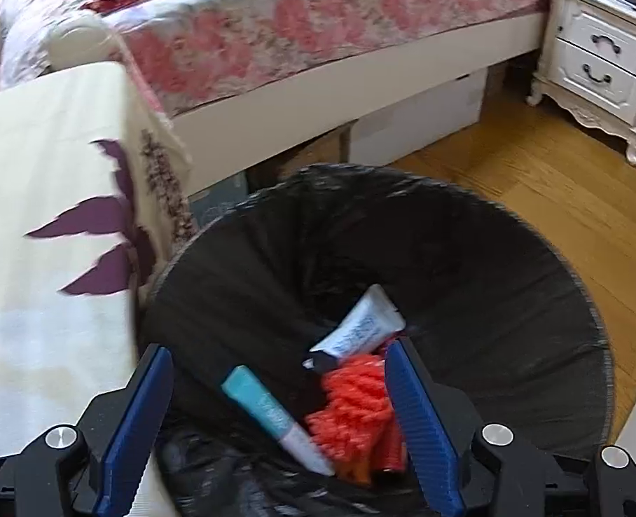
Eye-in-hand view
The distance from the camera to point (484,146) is 1326mm.
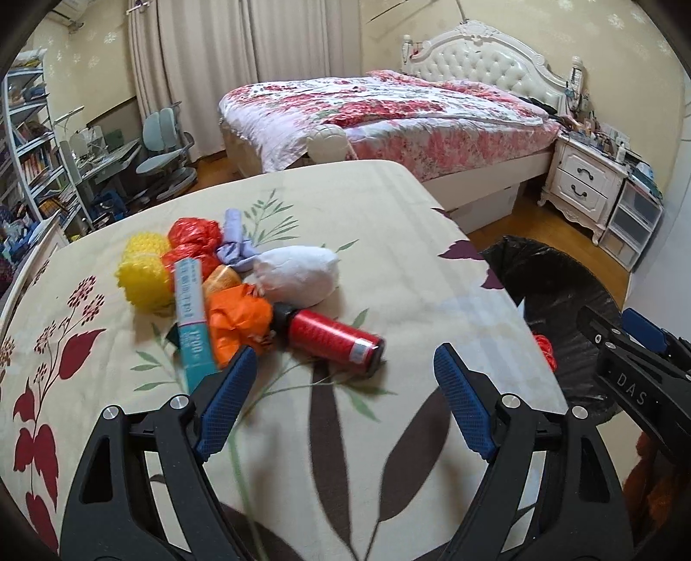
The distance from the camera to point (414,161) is 699mm.
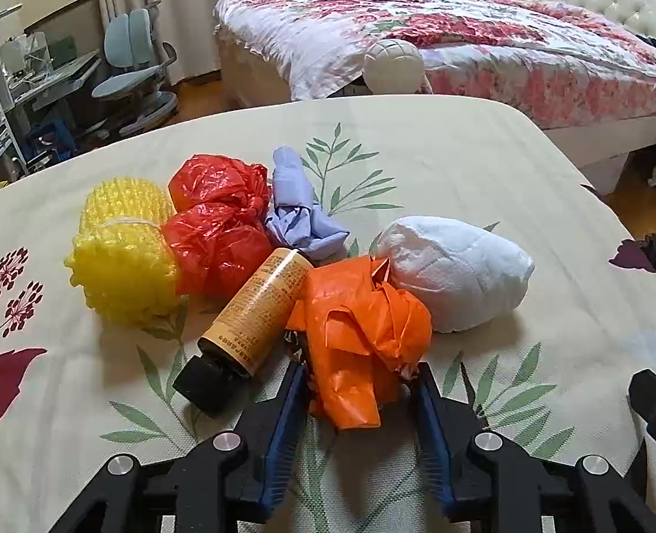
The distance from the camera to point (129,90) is 1710mm.
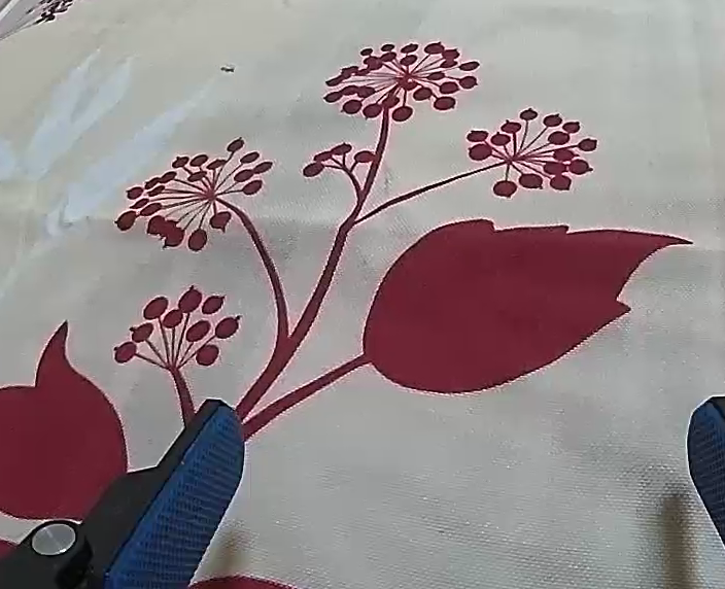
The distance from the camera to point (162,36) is 287mm.
